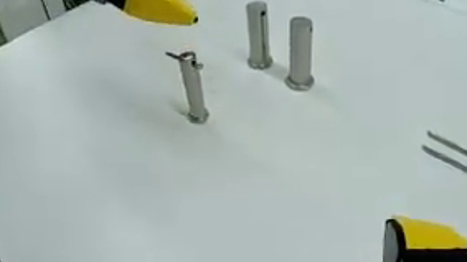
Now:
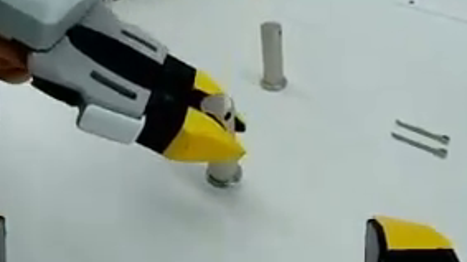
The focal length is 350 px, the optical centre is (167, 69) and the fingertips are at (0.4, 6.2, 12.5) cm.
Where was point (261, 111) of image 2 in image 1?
[286, 110]
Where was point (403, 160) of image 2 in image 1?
[432, 175]
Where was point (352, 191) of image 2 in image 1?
[378, 201]
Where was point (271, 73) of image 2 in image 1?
[298, 71]
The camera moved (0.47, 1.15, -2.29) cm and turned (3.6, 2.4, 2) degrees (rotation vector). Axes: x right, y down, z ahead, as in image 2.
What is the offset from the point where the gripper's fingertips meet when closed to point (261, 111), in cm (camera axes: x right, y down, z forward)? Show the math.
In image 1: (286, 110)
Lens distortion: small
Without the rotation = (286, 110) rotated by (-3.6, -2.4, -2) degrees = (273, 128)
Parallax in y = 128 - 111 = 17 px
Pixels from centre = 128 - 69 = 59 px
Depth = (focal length * move down - pixels from centre * move ahead) / parallax = (350 * 1.15 - 59 * (-2.29)) / 17 = (402.5 - (-135.11)) / 17 = 537.61 / 17 = 31.6 cm
Right of the camera: about 8.7 cm
Down from the camera: about 3.9 cm
Offset = (right, down, depth) - fingertips = (8.7, 3.9, 31.6) - (0.4, 6.2, 12.5) = (8.3, -2.3, 19.1) cm
Between the fingers? no
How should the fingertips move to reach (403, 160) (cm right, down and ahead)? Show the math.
In image 1: (432, 175)
Lens distortion: too large to triangulate
Estimated depth: about 21.8 cm
Right of the camera: about 18.1 cm
Down from the camera: about 7.0 cm
Offset = (right, down, depth) - fingertips = (18.1, 7.0, 21.8) - (0.4, 6.2, 12.5) = (17.7, 0.8, 9.3) cm
Between the fingers? no
